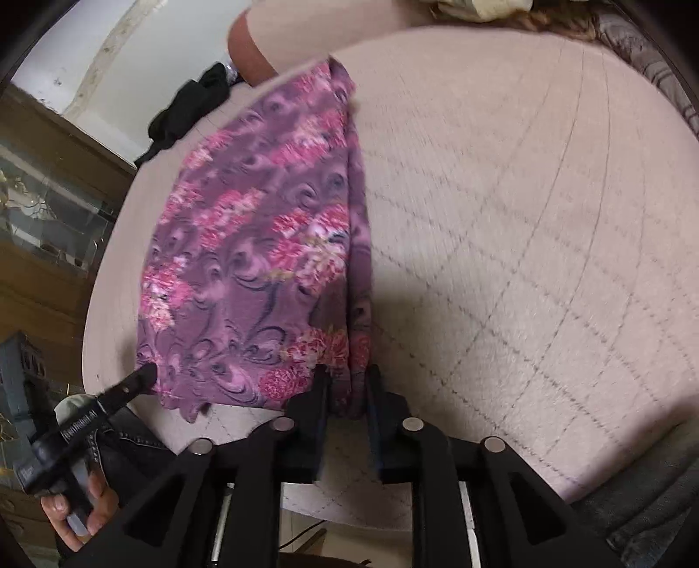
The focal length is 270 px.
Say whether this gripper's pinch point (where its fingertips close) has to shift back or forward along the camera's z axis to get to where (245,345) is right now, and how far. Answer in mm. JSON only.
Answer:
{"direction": "forward", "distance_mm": 35}

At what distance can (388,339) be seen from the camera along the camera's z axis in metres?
0.153

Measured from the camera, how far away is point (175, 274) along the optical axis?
8.44 inches

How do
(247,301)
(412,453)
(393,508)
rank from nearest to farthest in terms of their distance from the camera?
1. (412,453)
2. (393,508)
3. (247,301)

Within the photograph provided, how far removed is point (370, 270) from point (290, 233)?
0.198 feet

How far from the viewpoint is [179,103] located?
0.532 m

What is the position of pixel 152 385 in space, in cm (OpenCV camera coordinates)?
(-16.9, 7.1, 19.5)

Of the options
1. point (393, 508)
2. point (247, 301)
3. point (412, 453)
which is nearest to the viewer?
point (412, 453)

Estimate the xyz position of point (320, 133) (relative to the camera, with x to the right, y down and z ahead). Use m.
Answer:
(-0.018, -0.148, 0.202)

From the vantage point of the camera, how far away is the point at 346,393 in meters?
0.135

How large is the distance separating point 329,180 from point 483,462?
0.192 meters

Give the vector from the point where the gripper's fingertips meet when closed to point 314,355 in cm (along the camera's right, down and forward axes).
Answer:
(-1.6, -1.0, 1.7)

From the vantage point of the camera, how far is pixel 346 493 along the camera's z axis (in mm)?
142

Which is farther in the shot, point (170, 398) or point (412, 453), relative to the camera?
point (170, 398)

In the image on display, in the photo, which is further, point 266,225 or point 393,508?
point 266,225

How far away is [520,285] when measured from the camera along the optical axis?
0.414 feet

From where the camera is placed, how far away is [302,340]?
0.151 meters

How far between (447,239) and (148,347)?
0.869 feet

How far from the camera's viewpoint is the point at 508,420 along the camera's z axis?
11.2 centimetres

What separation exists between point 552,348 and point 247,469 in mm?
144

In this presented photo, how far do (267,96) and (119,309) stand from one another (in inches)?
18.92

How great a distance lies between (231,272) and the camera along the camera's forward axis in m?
0.187

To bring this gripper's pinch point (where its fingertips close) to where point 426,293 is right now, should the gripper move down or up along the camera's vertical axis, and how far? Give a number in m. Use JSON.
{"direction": "up", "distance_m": 0.044}

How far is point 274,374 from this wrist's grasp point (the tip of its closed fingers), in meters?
0.046

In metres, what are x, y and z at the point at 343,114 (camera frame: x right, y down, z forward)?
(0.001, -0.175, 0.206)

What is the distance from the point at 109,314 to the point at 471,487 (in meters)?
0.699

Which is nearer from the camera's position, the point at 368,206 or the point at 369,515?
the point at 369,515
